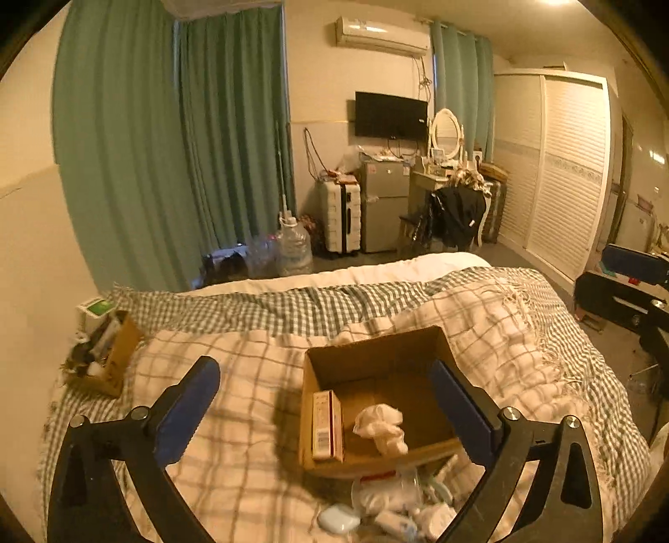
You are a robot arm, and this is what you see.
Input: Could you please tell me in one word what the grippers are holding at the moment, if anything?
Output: Nothing
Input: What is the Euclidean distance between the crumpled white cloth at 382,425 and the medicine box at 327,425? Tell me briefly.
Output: Close to 84 millimetres.
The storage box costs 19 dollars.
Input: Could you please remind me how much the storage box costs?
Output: 19 dollars
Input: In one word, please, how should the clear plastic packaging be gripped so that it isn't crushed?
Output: Gently
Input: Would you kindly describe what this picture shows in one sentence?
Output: Robot grippers reach over a bed with checked covers, where cardboard boxes and small items lie, in a room with green curtains, a wall-mounted screen and a white wardrobe.
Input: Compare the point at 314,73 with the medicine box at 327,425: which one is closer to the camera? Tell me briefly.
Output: Pretty sure it's the medicine box at 327,425.
